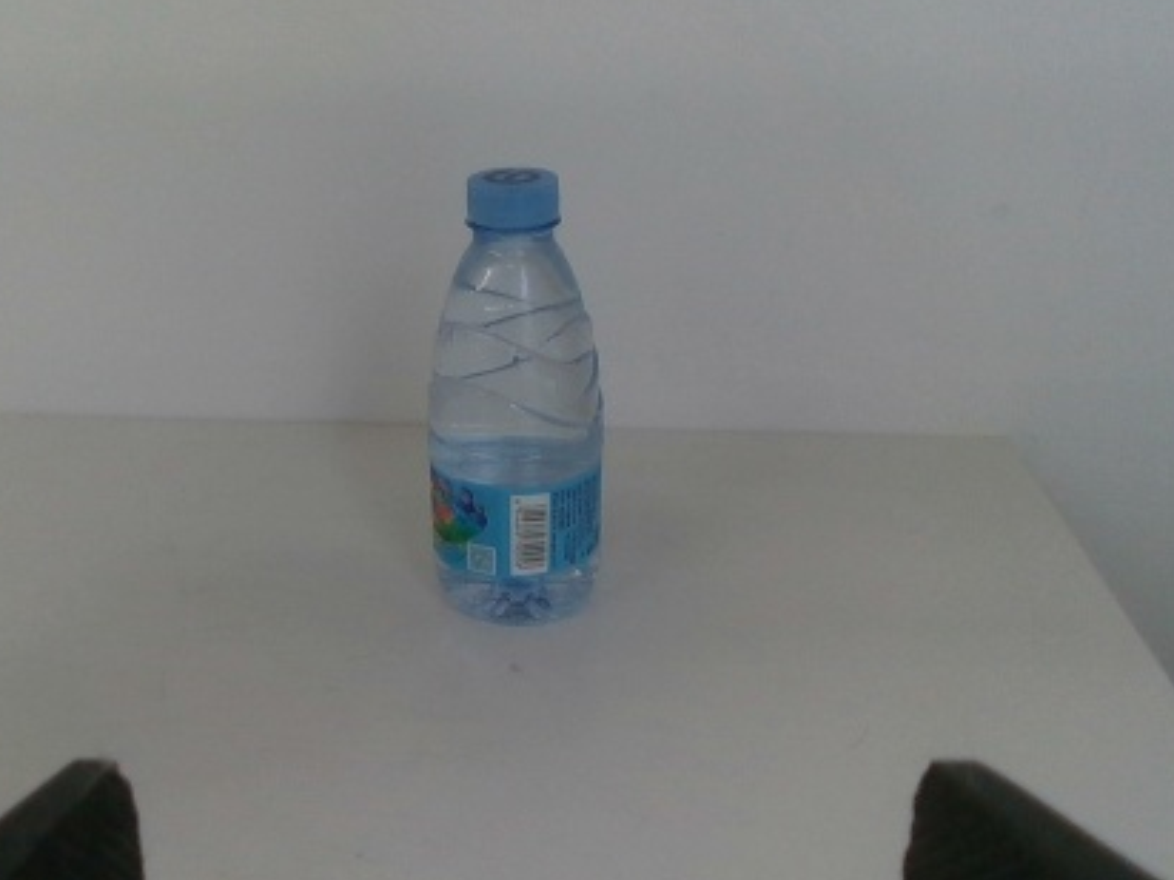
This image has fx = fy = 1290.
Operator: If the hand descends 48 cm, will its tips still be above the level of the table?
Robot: Nope
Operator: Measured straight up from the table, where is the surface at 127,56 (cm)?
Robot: Relative to the table, the height of the surface at 127,56 is 17.8 cm.
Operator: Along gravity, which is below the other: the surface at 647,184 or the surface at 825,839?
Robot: The one that's lower is the surface at 825,839.
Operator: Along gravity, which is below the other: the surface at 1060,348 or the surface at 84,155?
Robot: The one that's lower is the surface at 1060,348.
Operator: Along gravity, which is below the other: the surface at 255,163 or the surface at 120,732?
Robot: Of the surface at 255,163 and the surface at 120,732, the surface at 120,732 is lower.
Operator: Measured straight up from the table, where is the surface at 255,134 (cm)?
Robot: Measured up from the table, the surface at 255,134 is at 14.4 cm.
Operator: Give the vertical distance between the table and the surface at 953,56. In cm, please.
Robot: Measured up from the table, the surface at 953,56 is at 18.3 cm.
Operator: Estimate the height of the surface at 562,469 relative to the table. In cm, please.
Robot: Relative to the table, the height of the surface at 562,469 is 6.6 cm.
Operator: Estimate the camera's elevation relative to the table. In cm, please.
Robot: The camera is 27.4 cm above the table.
